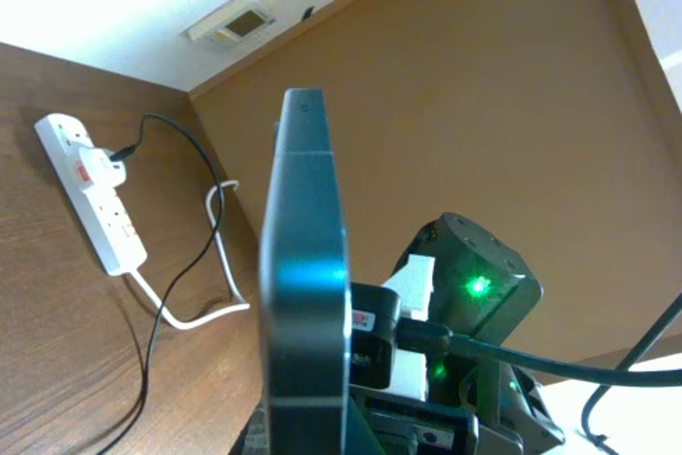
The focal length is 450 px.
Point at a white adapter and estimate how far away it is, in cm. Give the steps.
Pixel: (91, 175)
Opposite edges: (63, 114), (138, 265)
Apparent span = √((138 − 63)² + (265 − 114)²) = 169 px
True span ≈ 20.6 cm
Depth = focal length × true span ÷ apparent span = 450 × 20.6 ÷ 169 = 54.9 cm
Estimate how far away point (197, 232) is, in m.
0.78
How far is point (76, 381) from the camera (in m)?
0.45
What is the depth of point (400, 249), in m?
0.91
